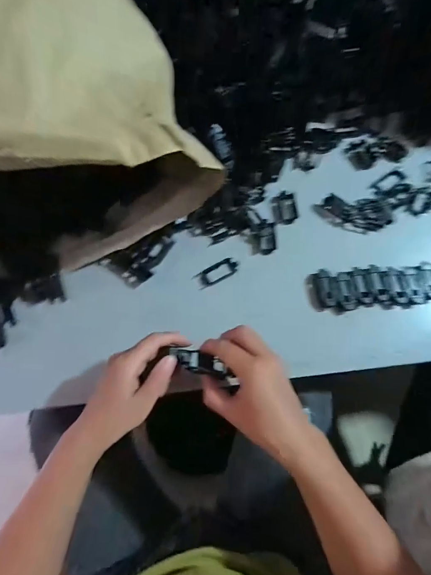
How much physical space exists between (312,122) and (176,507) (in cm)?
60.4

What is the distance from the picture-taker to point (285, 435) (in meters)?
0.280

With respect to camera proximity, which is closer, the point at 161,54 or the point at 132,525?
the point at 161,54

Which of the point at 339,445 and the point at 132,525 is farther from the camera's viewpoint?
the point at 339,445

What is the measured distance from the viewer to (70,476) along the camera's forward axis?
303 mm

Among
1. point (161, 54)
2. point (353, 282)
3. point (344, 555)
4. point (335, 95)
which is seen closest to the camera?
point (344, 555)

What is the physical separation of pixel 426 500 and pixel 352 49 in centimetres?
61.4

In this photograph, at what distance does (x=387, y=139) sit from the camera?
0.477 metres

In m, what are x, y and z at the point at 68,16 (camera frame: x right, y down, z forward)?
(-0.132, -0.245, 0.288)

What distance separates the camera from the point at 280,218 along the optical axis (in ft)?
1.449

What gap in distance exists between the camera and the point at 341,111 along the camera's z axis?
49.1 cm

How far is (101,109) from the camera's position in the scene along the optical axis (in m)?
0.286

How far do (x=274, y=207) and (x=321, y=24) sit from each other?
0.242m

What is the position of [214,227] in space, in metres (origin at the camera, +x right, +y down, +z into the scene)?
(-0.002, -0.082, 0.439)

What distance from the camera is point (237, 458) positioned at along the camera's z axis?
1.633 ft

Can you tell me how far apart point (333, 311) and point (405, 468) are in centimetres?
25.3

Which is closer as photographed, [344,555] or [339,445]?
[344,555]

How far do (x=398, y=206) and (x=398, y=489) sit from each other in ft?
1.310

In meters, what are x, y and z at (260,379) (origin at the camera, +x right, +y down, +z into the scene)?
(0.040, 0.083, 0.286)

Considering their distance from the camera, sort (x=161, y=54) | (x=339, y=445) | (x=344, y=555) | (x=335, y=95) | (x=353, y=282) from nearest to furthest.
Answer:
1. (x=344, y=555)
2. (x=161, y=54)
3. (x=353, y=282)
4. (x=335, y=95)
5. (x=339, y=445)

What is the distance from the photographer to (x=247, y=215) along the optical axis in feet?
1.439

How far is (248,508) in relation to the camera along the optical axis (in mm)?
461

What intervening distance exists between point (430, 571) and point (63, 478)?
0.449m
